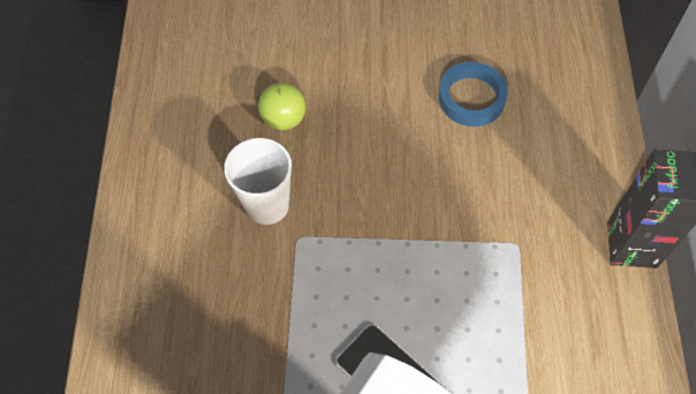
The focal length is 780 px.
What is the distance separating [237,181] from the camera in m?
1.055

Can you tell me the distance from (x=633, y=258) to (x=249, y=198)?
1.684ft

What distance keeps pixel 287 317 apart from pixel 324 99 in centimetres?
34.5

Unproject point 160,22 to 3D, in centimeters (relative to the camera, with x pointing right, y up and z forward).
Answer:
(-29.1, 27.2, 125.8)

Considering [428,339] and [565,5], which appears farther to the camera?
[565,5]

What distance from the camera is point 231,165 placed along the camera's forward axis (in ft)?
3.360

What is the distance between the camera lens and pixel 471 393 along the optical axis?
974mm

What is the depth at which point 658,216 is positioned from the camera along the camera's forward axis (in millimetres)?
914

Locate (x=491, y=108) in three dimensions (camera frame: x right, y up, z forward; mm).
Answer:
(211, 130, 1146)

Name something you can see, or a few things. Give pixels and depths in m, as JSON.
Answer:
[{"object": "box", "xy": [660, 207], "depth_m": 0.896}, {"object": "cup", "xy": [261, 176], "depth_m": 1.091}]

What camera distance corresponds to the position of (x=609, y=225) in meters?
1.072

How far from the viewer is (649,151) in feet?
4.925

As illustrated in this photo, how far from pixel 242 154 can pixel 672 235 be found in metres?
0.559

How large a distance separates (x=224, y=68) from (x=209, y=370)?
0.469 meters

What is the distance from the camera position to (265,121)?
1.134 metres

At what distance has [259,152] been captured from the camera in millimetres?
1048
